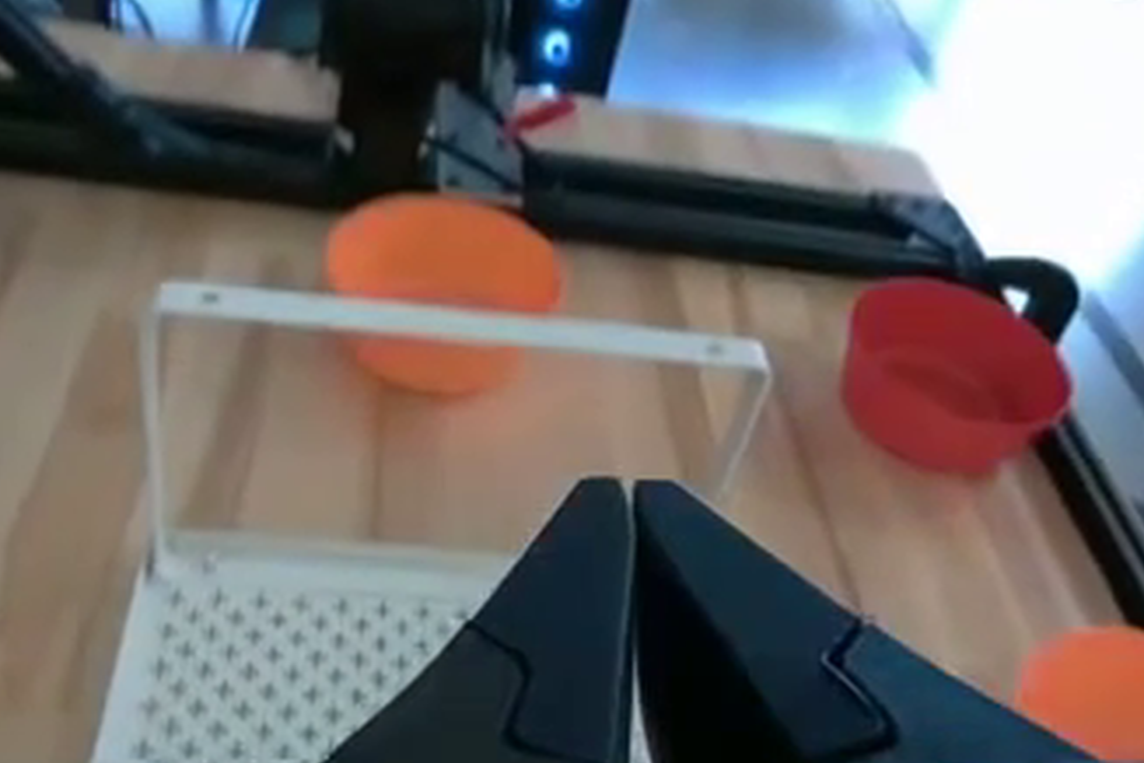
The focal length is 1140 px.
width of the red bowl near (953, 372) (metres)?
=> 0.120m
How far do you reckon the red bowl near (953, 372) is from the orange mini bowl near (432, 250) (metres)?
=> 0.298m
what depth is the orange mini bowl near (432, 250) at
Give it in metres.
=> 0.594m
